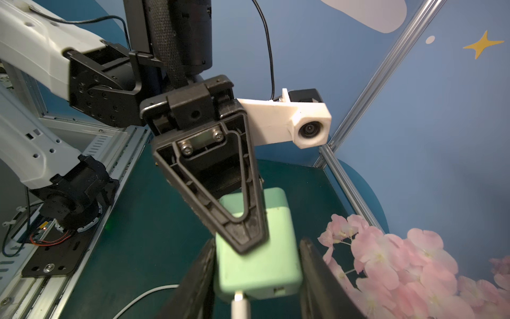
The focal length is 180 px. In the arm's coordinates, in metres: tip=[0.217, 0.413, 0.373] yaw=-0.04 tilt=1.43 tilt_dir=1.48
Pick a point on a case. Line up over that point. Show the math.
Case: pixel (256, 265)
Spot straight below the gripper: (264, 252)
Gap right in the image ≈ -0.007 m
Gap up in the image ≈ -0.009 m
Image right, in the arm's axes = (cos(yaw), sin(yaw)) = (cos(-0.04), sin(-0.04)) = (0.999, -0.040)
Image up, in the arm's axes = (-sin(yaw), cos(yaw)) = (0.040, 0.999)
Move = gap right · image right + gap up · image up = -0.007 · (0.999, -0.040) + (-0.009) · (0.040, 0.999) = (-0.007, -0.009) m
Goal = tip + move = (0.217, 0.413) + (-0.007, -0.009) = (0.210, 0.404) m
Distance to move = √((-0.007)² + (-0.009)²) = 0.011 m
Lined up before moving (within 0.02 m)? 0.011 < 0.02, so yes
